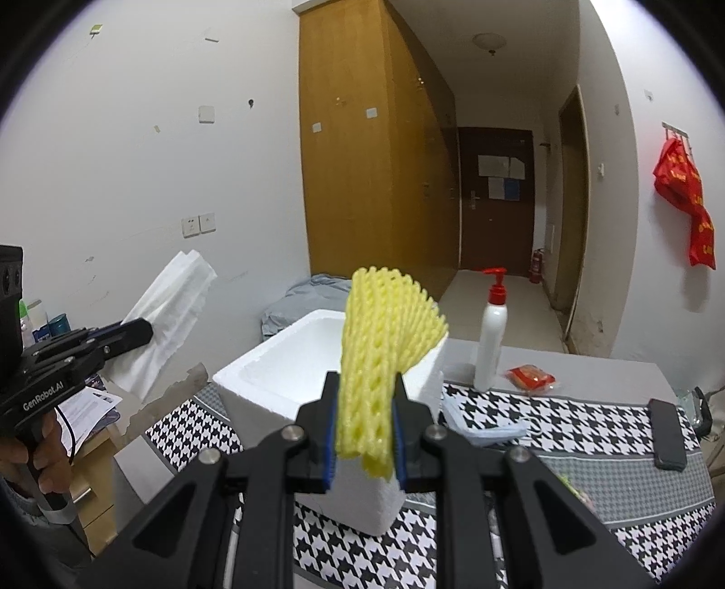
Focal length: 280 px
Q1. Seen from the camera, which is farther off, the spot at (x=266, y=345) or the spot at (x=207, y=113)?
A1. The spot at (x=207, y=113)

Q2. Along the viewing direction, how far away is the spot at (x=348, y=379)?
A2. 11 centimeters

Q3. Distance between the spot at (x=266, y=345) and the spot at (x=207, y=113) please
A3. 128 centimeters

Q4. Out of the spot at (x=293, y=253) and the spot at (x=546, y=107), which is closer in?
A4. The spot at (x=293, y=253)

Q5. How far is the spot at (x=546, y=107) to the spot at (x=293, y=253)?
A5. 337 centimeters

Q6. In this picture, how far from the camera is the spot at (x=397, y=159)?
A6. 138 centimeters

Q7. What depth would a depth sensor at the camera report for the spot at (x=565, y=196)?
A7. 198 centimeters

Q8. How far would I have to move to get from the spot at (x=565, y=196) to the spot at (x=348, y=379) in a straight line?
A8. 291 centimeters

